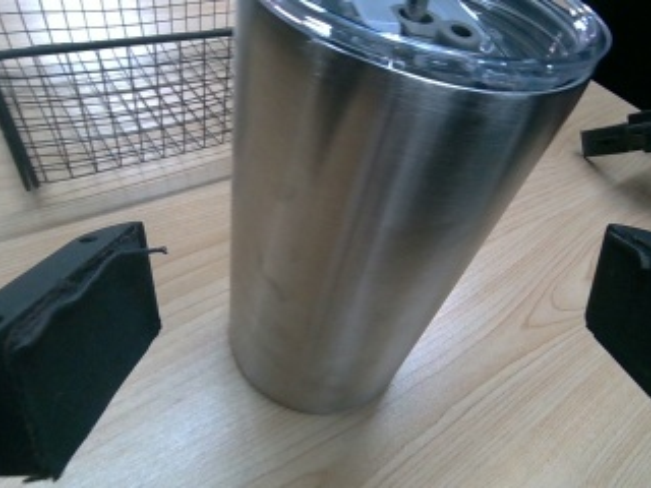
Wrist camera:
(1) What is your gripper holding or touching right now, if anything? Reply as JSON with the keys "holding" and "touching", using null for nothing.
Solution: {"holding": null, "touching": null}
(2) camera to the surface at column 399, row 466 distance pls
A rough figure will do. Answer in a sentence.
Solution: The camera is separated from the surface at column 399, row 466 by 7 inches.
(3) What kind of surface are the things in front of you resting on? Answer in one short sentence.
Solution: They are on a light surface with a wood grain.
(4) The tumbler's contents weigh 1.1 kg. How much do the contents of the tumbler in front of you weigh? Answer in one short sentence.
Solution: The contents of the tumbler weigh 1.1 kg.
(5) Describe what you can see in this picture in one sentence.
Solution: A brushed metal tumbler with a clear lid stands between my two black gripper fingers, with a black wire mesh object behind it.
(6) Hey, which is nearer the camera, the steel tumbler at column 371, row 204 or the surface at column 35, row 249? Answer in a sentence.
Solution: Comparing the steel tumbler at column 371, row 204 with the surface at column 35, row 249, the nearer to the camera is the steel tumbler at column 371, row 204.
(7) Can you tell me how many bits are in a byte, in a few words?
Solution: Eight bits
